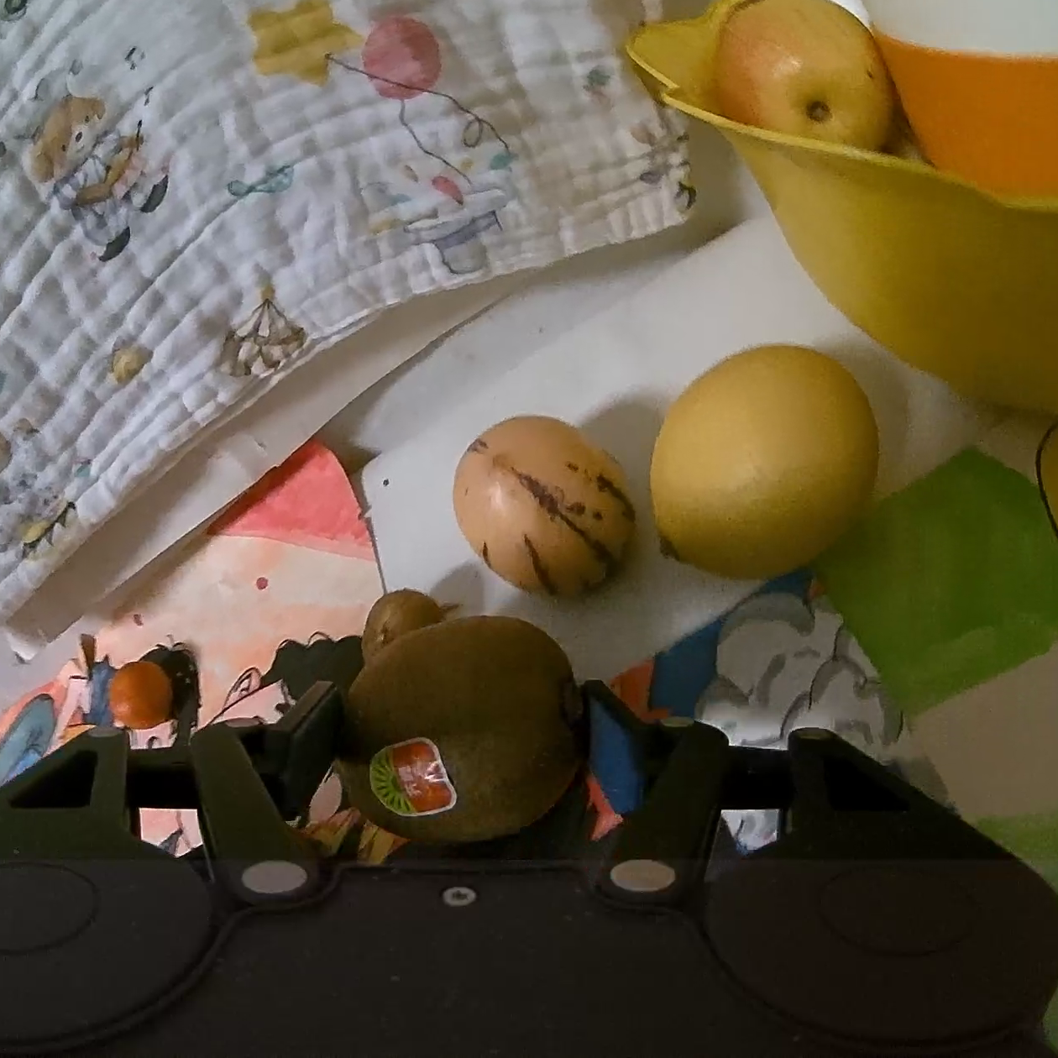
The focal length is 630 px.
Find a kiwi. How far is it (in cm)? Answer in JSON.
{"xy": [465, 726], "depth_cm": 11.8}
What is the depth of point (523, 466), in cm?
16.1
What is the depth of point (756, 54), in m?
0.115
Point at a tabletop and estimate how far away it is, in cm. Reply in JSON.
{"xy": [542, 360], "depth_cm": 24.7}
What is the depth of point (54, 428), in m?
0.203
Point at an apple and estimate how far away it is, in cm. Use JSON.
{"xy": [801, 66], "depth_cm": 10.8}
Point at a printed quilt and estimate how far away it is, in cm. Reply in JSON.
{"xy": [117, 219], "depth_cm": 15.9}
